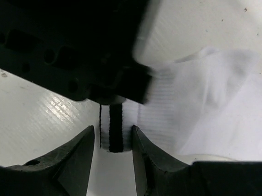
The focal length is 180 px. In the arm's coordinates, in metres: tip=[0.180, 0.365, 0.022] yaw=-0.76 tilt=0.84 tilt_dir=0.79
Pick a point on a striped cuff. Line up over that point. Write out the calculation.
Striped cuff: at (116, 130)
Spot straight below the gripper: (112, 130)
Error right in the image ≈ 0.003 m
Error up in the image ≈ 0.000 m
Image right, in the arm's axes = (cos(yaw), sin(yaw)) = (cos(-0.76), sin(-0.76)) = (0.725, -0.689)
Image up, in the arm's axes = (-sin(yaw), cos(yaw)) = (0.689, 0.725)
Move = error right × image right + error up × image up = 0.003 × (0.725, -0.689) + 0.000 × (0.689, 0.725) = (0.002, -0.002) m
Goal = tip + move = (0.180, 0.365) + (0.002, -0.002) = (0.182, 0.363) m
Length of the move = √(0.002² + (-0.002)²) = 0.003 m
Lined up before the move (within 0.02 m)? 0.003 < 0.02, so yes
